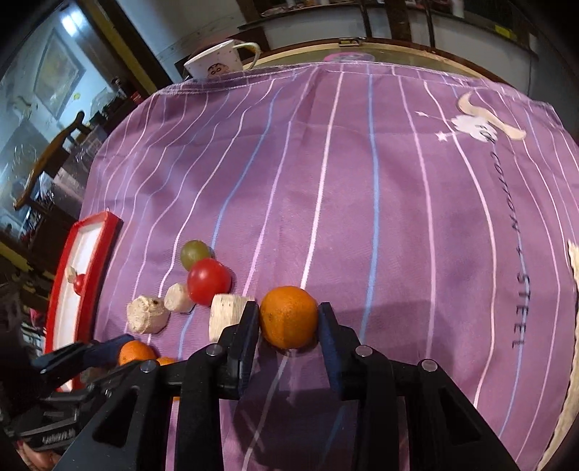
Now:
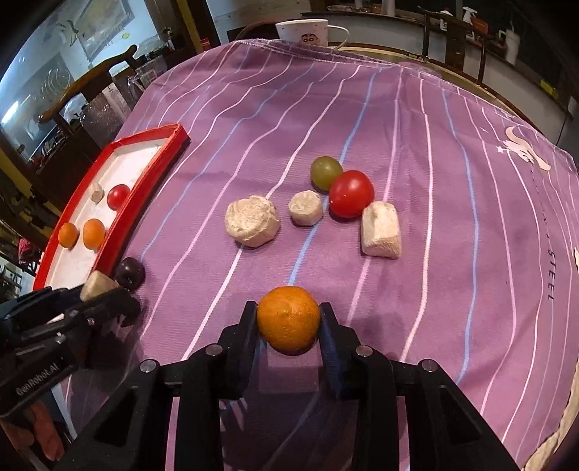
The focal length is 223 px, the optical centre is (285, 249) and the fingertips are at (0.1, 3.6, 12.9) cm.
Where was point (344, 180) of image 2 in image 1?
[195, 272]
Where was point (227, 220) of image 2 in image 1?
[128, 319]
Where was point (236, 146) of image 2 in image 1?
[146, 228]
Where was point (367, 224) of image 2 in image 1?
[211, 319]
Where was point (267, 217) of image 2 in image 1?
[147, 317]
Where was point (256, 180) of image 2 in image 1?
[157, 265]
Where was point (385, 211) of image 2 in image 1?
[220, 307]
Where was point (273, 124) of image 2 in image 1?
[174, 195]
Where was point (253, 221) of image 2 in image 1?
[139, 321]
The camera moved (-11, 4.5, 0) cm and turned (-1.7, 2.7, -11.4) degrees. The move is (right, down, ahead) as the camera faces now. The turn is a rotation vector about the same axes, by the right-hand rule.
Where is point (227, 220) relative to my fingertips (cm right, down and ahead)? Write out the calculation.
Same point in image 1: (128, 319)
Lens distortion: too large to triangulate
Depth by eye ≈ 14.4 cm
Right of the camera ≈ -3.9 cm
Down from the camera ≈ -1.9 cm
From the fingertips = (right, down, depth) − fingertips = (-3.9, -1.9, 14.4) − (0.1, 3.6, 12.9) = (-4.0, -5.5, 1.5) cm
Would closing now pinch that exact spot? no
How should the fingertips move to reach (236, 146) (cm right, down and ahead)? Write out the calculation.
Same point in image 1: (146, 228)
Lens distortion: too large to triangulate
Depth by eye ≈ 21.1 cm
Right of the camera ≈ -5.1 cm
Down from the camera ≈ -10.8 cm
From the fingertips = (right, down, depth) − fingertips = (-5.1, -10.8, 21.1) − (0.1, 3.6, 12.9) = (-5.2, -14.4, 8.2) cm
Would closing now pinch that exact spot? no
